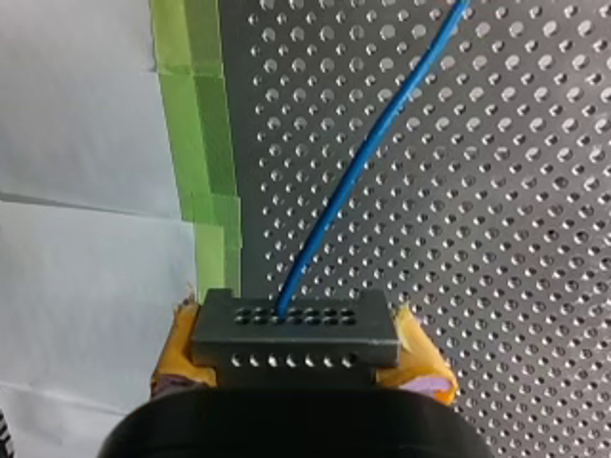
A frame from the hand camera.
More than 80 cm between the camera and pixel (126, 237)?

No

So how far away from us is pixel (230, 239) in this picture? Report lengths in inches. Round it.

19 in

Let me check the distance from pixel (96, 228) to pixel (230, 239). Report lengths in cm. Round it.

12 cm

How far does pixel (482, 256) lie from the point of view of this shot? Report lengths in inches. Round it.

17 in

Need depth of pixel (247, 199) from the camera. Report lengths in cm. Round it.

45 cm

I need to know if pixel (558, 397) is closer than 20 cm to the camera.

No

